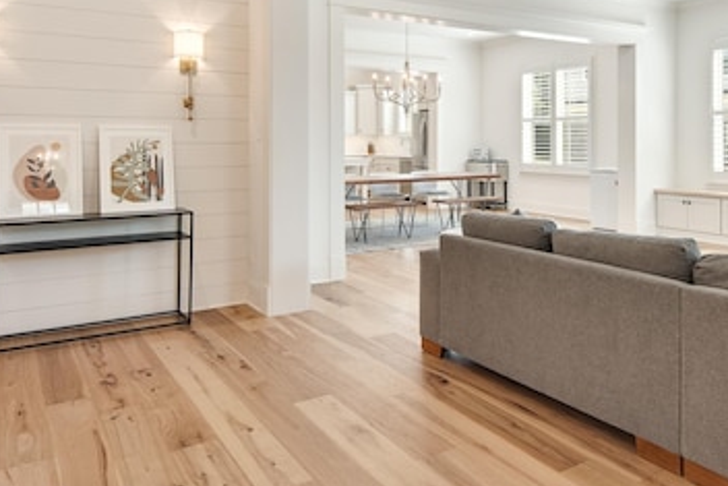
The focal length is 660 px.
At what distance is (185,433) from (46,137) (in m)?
2.29

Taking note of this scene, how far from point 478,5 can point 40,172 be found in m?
3.79

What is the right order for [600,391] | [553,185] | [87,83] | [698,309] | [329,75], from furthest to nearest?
[553,185] > [329,75] > [87,83] > [600,391] > [698,309]

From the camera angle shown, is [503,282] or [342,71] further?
[342,71]

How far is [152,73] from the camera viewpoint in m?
4.59

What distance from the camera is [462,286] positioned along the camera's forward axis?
11.3ft

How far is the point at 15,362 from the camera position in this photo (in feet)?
13.1

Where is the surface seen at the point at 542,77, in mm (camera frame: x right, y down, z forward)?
(2752, -2540, 9662)

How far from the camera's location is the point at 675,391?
2278 mm

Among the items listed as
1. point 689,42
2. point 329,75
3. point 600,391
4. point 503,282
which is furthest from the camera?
point 689,42

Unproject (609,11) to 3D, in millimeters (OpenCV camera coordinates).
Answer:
(2675, -2529, 6685)

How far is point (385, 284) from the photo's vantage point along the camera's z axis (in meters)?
5.63

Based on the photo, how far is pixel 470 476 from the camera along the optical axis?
2.45m

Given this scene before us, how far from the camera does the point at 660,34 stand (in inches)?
281

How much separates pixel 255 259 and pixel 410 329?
1.31 meters

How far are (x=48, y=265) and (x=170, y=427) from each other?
1.94m

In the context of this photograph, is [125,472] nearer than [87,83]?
Yes

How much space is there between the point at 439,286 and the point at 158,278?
213 cm

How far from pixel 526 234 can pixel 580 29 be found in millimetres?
4349

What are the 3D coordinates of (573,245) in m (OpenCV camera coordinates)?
(0.92, 0.01, 2.80)

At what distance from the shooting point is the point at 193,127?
475 centimetres

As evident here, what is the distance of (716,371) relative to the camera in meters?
2.11
